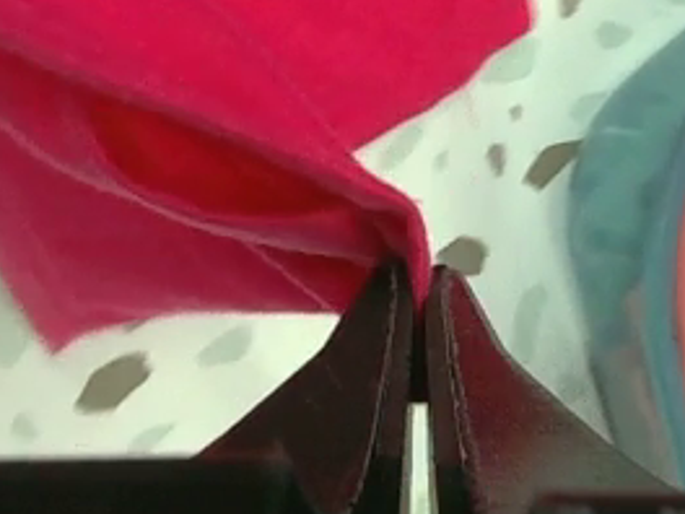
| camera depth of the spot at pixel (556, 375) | 356 mm |
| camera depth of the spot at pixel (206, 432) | 297 mm |
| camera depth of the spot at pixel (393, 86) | 281 mm |
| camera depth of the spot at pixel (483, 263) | 329 mm |
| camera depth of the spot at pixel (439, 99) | 294 mm |
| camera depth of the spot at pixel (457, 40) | 285 mm |
